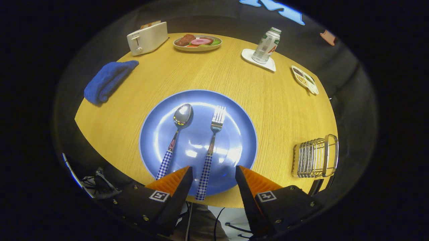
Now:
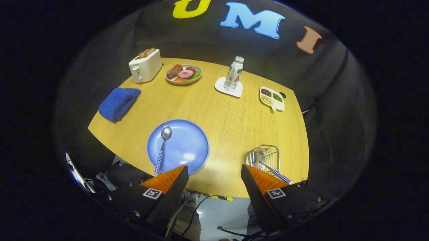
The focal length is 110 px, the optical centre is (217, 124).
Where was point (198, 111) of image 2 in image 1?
[226, 82]
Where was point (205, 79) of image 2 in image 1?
[226, 49]
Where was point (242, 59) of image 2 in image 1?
[279, 30]
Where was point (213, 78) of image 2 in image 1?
[237, 49]
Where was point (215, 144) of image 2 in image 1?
[258, 132]
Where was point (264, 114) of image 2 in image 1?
[303, 96]
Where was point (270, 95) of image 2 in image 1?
[303, 75]
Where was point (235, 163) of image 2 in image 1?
[284, 160]
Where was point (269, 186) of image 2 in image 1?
on the gripper
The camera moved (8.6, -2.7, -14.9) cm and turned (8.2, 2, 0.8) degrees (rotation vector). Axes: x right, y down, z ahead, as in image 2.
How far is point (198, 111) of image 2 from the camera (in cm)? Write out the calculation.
Same point in image 1: (226, 82)
Lens distortion: too large to triangulate
Estimated depth ≈ 42.8 cm
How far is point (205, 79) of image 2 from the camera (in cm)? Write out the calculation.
Same point in image 1: (226, 49)
Lens distortion: too large to triangulate
Estimated depth ≈ 55.6 cm
